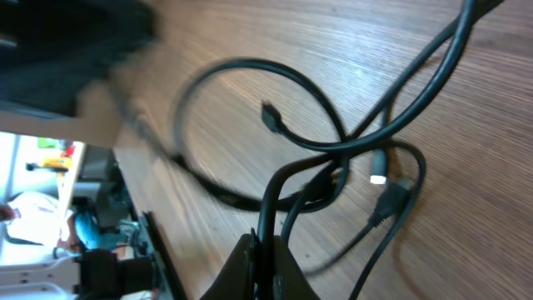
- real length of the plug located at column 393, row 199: 5 centimeters
